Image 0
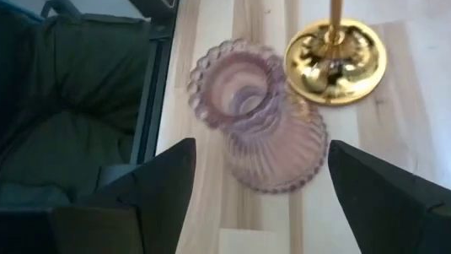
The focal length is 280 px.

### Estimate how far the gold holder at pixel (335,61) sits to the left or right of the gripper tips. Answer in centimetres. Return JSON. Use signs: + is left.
{"left_cm": -5.4}

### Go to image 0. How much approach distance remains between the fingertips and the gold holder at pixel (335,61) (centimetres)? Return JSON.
{"value_cm": 8.3}

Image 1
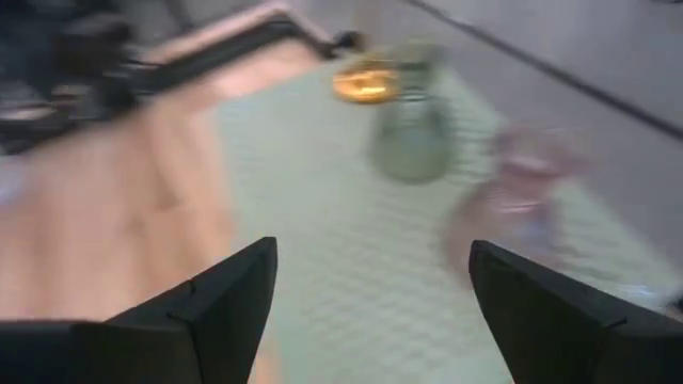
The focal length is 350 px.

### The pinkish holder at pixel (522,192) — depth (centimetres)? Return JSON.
{"value_cm": 41.1}

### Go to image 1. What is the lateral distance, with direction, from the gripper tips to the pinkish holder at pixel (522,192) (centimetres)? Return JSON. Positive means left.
{"left_cm": -20.1}

